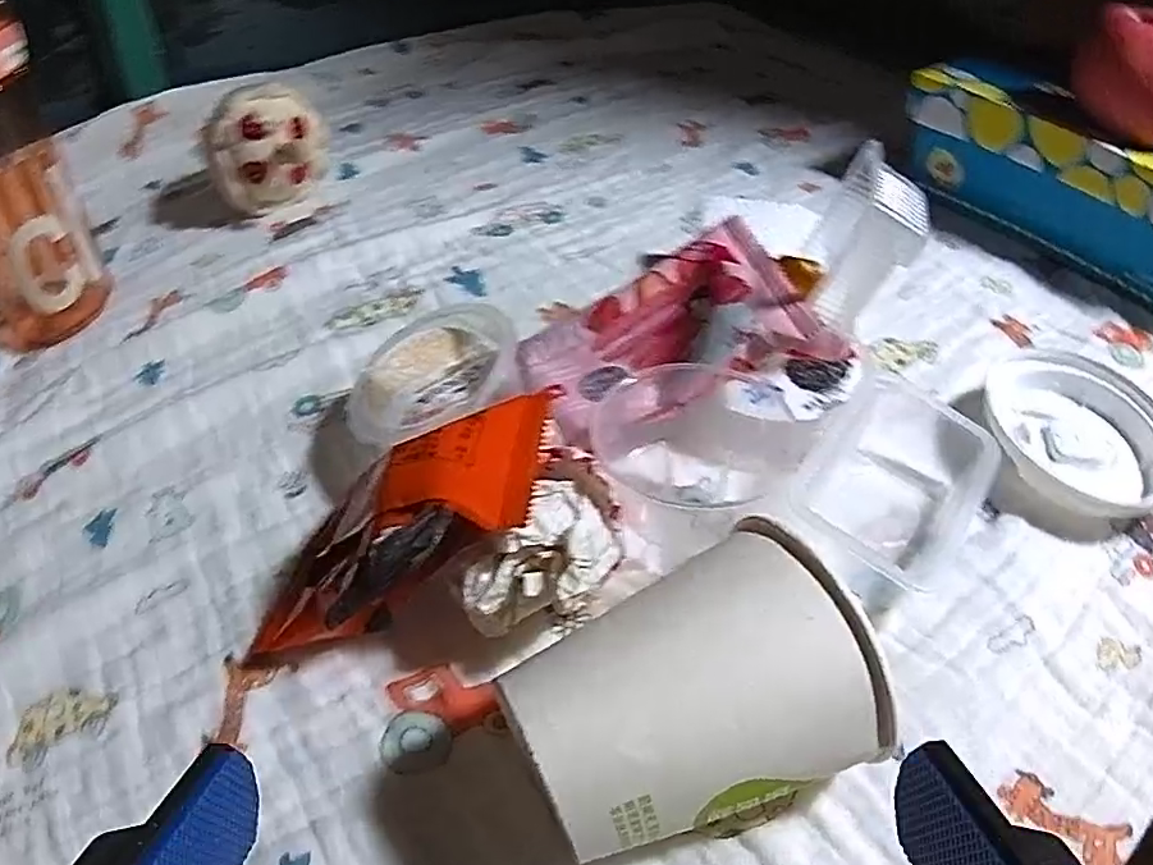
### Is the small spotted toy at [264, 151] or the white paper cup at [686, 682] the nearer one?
white paper cup

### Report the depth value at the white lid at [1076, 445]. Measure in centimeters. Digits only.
28.6

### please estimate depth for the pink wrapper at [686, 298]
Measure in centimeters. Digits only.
29.5

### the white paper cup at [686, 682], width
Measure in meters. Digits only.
0.055

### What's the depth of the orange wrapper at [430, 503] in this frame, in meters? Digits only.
0.208

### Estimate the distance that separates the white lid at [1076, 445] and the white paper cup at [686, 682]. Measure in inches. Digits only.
9.1

